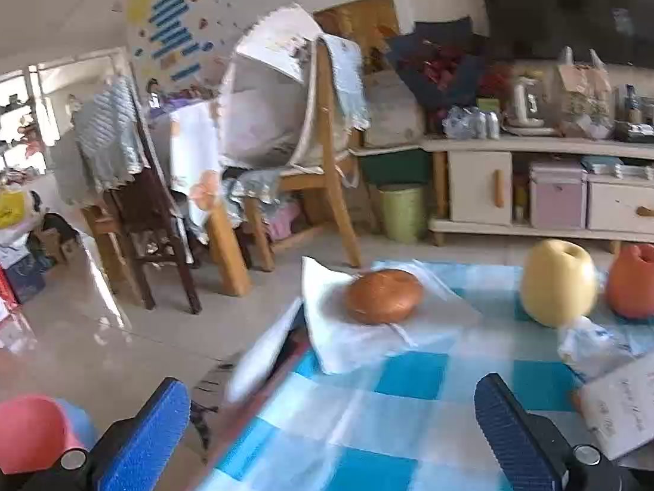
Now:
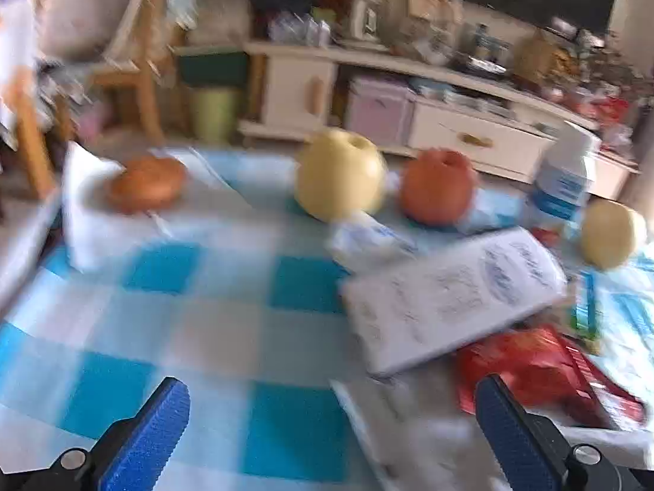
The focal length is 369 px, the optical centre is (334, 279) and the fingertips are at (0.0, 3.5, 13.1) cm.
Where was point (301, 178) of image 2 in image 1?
[525, 287]
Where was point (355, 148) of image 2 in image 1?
[571, 256]
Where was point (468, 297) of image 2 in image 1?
out of view
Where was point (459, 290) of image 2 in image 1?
out of view
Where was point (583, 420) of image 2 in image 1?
out of view
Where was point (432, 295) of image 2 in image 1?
[651, 389]
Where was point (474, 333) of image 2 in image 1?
out of view
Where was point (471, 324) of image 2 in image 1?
out of view
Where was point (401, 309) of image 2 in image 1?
[628, 404]
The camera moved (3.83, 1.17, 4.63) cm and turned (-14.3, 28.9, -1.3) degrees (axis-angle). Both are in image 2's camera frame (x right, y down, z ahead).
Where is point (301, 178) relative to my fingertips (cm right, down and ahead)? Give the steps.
In image 1: (525, 287)
Lens distortion: too large to triangulate
Depth ≈ 29.2 cm
Right of the camera ≈ -2.7 cm
Down from the camera ≈ -8.2 cm
From the fingertips = (right, down, depth) - fingertips = (-2.7, -8.2, 29.2) - (0.0, 3.5, 13.1) = (-2.7, -11.7, 16.1) cm
Between the fingers? no
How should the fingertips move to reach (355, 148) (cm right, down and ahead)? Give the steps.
In image 1: (571, 256)
Lens distortion: too large to triangulate
Depth ≈ 28.8 cm
Right of the camera ≈ 1.7 cm
Down from the camera ≈ -10.7 cm
From the fingertips = (right, down, depth) - fingertips = (1.7, -10.7, 28.8) - (0.0, 3.5, 13.1) = (1.7, -14.2, 15.7) cm
Between the fingers? no
